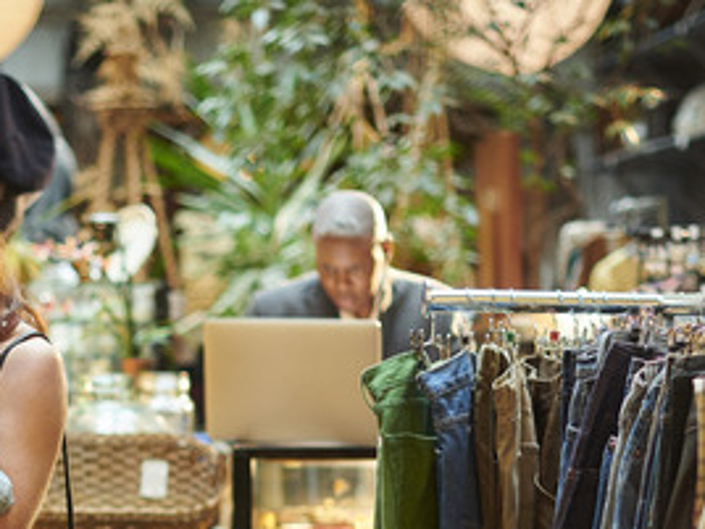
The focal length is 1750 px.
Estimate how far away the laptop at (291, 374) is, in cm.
375.6
